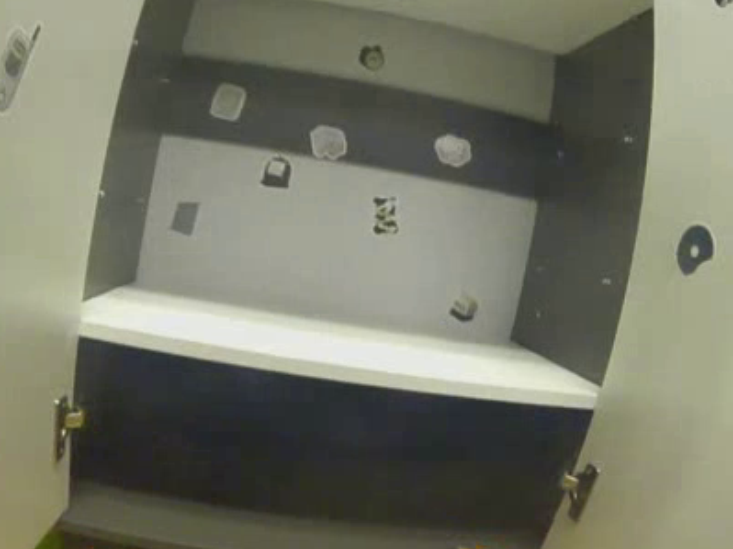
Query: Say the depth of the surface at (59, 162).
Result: 13.1 in.
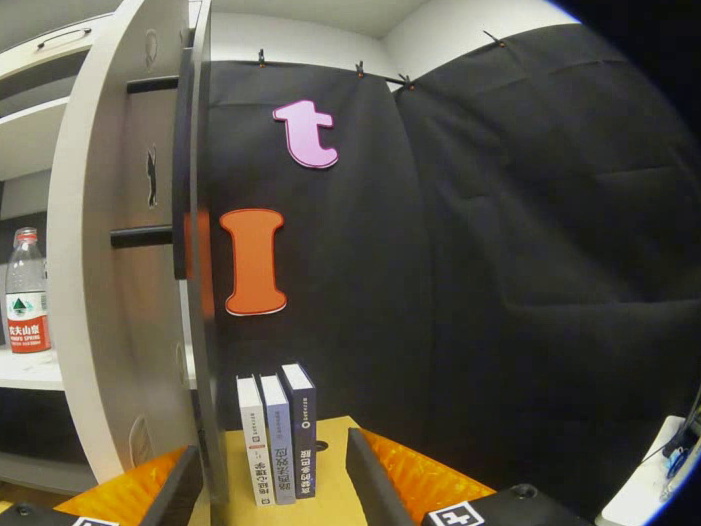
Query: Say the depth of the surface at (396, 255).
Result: 38.7 in.
